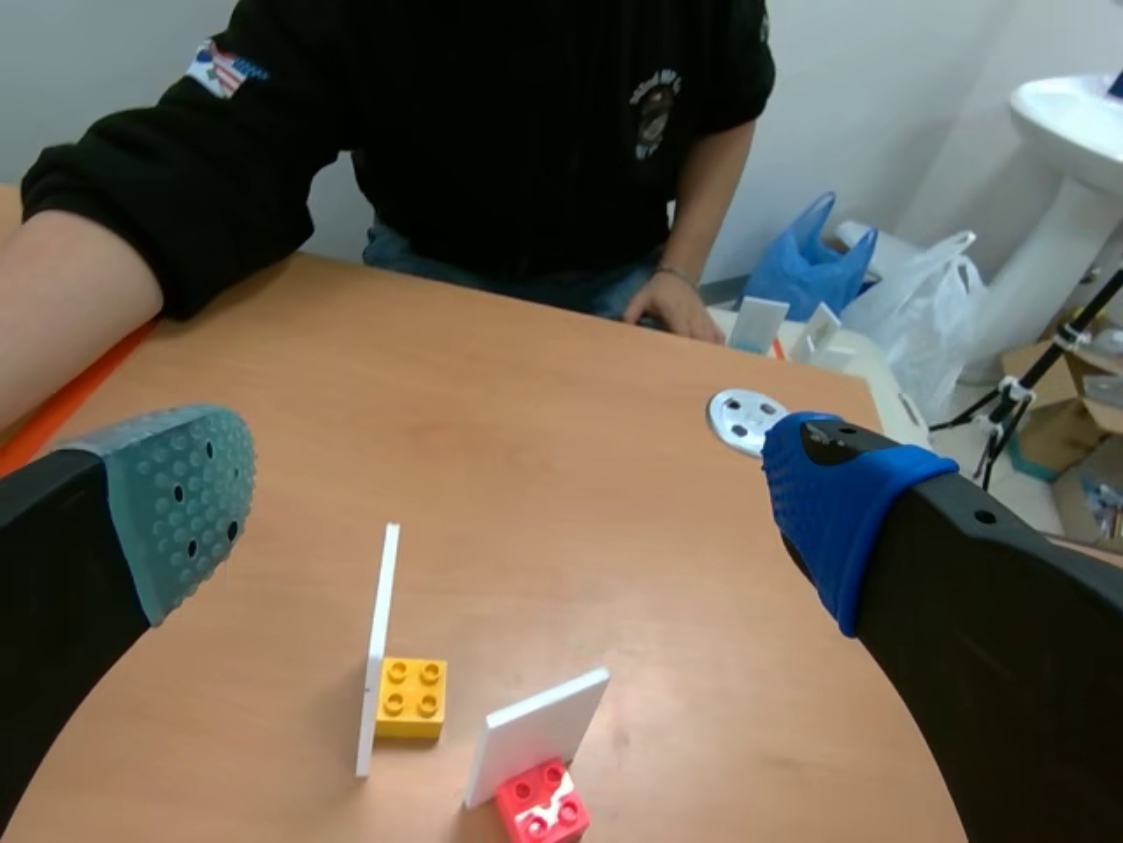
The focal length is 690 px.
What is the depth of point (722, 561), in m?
0.449
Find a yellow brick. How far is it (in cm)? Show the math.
Location: (411, 692)
Edges: (408, 738), (414, 660)
Size in pixels = sqrt((414 - 408)**2 + (738 - 660)**2) = 78 px
Real size ~ 3.6 cm
Distance from the camera = focal length * real size / size in pixels = 690 * 3.6 / 78 = 31.8 cm
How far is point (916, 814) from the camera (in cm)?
35.5
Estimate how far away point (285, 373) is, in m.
0.496
